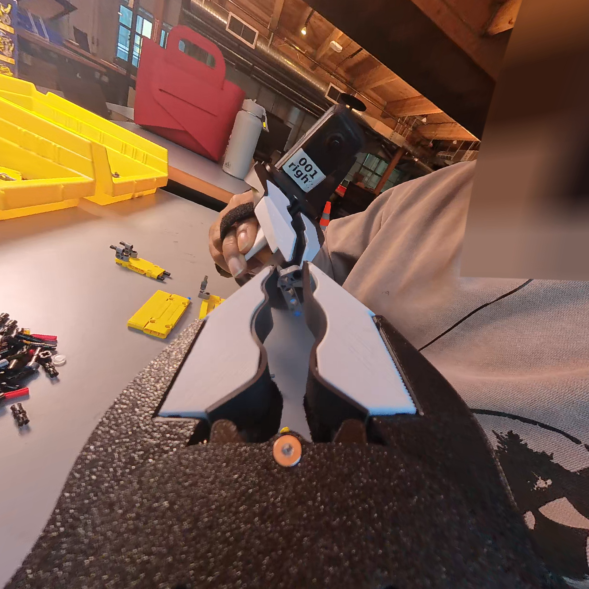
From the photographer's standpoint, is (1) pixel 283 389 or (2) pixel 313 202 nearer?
(1) pixel 283 389

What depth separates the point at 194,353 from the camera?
8.0 centimetres

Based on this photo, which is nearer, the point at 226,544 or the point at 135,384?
the point at 226,544

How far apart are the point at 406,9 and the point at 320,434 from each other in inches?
182.99

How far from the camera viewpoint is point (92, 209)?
0.412 m

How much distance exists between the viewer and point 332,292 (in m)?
0.110

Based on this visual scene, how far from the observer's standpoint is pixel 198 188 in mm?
655

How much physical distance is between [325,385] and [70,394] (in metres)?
0.218

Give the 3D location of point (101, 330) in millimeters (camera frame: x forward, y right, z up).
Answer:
(240, -188, -35)

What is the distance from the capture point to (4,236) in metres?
0.282

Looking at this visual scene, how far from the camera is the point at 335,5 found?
117.91 inches

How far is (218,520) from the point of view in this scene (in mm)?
43

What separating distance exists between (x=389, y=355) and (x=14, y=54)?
82.1cm

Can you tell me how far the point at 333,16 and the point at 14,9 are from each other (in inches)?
161.19

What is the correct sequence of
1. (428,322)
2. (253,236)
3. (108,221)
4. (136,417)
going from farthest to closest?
1. (108,221)
2. (428,322)
3. (253,236)
4. (136,417)

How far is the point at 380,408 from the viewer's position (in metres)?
0.064

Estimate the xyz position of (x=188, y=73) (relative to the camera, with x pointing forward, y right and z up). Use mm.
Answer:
(820, -352, 732)
